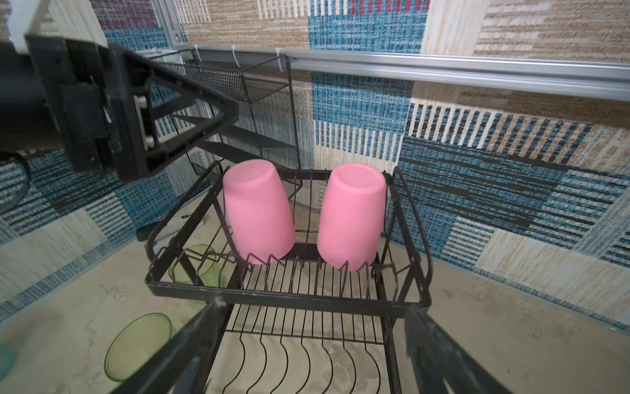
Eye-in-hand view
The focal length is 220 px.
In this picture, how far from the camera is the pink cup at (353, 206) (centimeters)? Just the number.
23.2
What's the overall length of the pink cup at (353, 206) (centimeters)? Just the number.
11.4
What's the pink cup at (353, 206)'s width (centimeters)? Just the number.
7.2
